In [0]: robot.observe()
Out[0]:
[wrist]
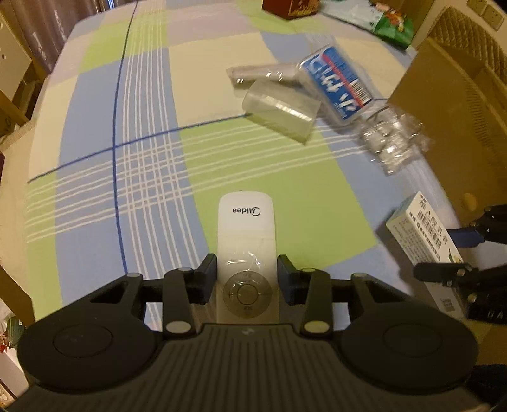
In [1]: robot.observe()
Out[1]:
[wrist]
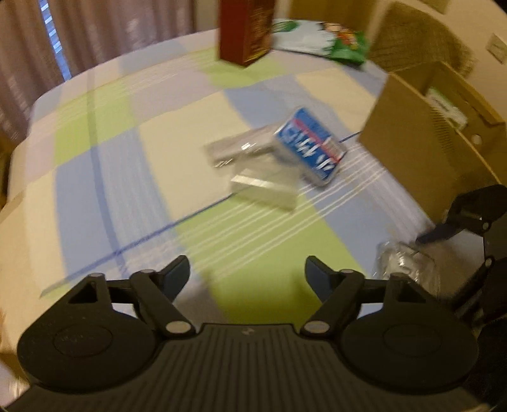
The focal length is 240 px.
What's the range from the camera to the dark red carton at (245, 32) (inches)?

12.7

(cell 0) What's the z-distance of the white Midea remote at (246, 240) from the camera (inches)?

5.8

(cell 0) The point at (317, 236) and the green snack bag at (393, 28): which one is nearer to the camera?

point at (317, 236)

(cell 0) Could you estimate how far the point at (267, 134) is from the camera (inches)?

9.0

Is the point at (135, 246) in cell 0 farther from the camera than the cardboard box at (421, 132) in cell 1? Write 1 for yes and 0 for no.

0

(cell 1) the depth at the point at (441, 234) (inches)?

6.4

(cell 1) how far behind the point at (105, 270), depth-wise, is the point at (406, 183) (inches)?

2.7

